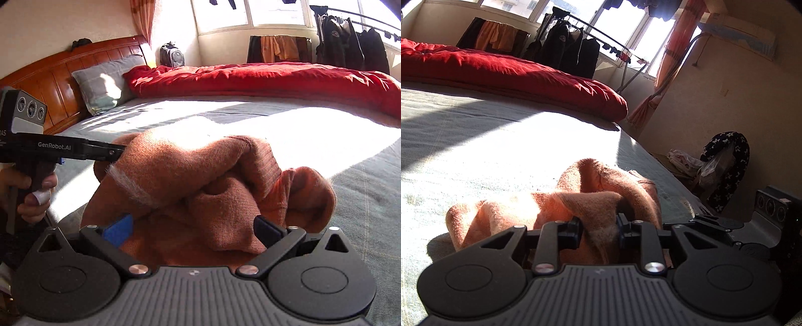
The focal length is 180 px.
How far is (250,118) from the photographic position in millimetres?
541

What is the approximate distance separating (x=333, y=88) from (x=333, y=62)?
0.814 metres

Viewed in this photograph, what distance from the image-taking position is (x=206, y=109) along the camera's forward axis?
0.687 metres

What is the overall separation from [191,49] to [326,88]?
2200mm

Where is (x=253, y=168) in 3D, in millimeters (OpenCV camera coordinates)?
(56, -4, 169)

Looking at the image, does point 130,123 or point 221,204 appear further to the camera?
point 130,123

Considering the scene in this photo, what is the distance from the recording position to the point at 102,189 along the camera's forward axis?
6.01 inches

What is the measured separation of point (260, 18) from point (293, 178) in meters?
2.613

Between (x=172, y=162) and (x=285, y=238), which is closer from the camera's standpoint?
(x=285, y=238)

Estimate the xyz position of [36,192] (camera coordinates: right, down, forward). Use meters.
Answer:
(-0.167, 0.021, 0.145)

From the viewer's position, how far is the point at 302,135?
0.402 m

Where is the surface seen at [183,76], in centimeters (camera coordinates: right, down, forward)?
(-6.3, -55.5, 98.3)

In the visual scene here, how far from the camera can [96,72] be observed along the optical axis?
102.2 centimetres

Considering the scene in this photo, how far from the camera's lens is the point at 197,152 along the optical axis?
0.161 meters

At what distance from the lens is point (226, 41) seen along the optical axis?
2.065 meters

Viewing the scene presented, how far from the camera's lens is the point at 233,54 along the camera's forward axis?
2.126 meters

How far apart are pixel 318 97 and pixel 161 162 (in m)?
0.772

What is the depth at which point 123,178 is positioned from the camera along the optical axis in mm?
153

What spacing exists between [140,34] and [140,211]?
1.904 metres

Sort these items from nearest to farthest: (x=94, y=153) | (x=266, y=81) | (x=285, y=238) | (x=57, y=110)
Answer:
(x=285, y=238) < (x=94, y=153) < (x=266, y=81) < (x=57, y=110)

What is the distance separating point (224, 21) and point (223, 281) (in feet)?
9.366

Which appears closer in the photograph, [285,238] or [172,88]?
[285,238]

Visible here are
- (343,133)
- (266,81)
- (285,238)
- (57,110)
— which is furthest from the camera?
(57,110)
